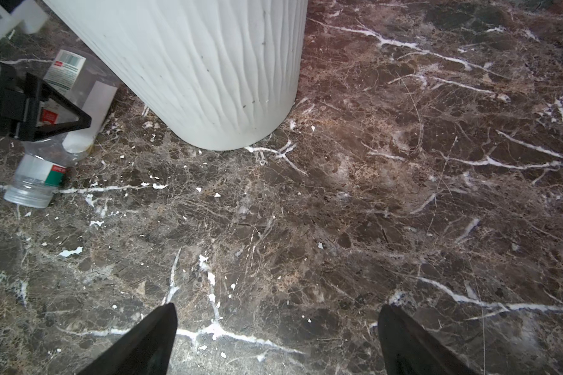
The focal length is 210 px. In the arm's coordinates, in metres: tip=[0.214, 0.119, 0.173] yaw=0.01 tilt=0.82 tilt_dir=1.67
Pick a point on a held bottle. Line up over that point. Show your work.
Held bottle: at (40, 177)
Going straight down, the gripper lands at: (285, 294)
Error right in the image ≈ -0.320 m
Error up in the image ≈ 0.135 m
Image right, in the arm's axes = (cos(yaw), sin(yaw)) = (cos(0.01), sin(0.01)) = (1.000, 0.010)
Image up, in the arm's axes = (-sin(yaw), cos(yaw)) = (-0.010, 1.000)
Move = error right × image right + error up × image up = -0.320 × (1.000, 0.010) + 0.135 × (-0.010, 1.000) = (-0.321, 0.132) m
New position = tip + move = (0.214, 0.119) + (-0.321, 0.132) = (-0.107, 0.251) m
Distance to move = √((-0.321)² + 0.132²) = 0.347 m
Lined up before the move (within 0.02 m)? 0.347 ≥ 0.02, so no
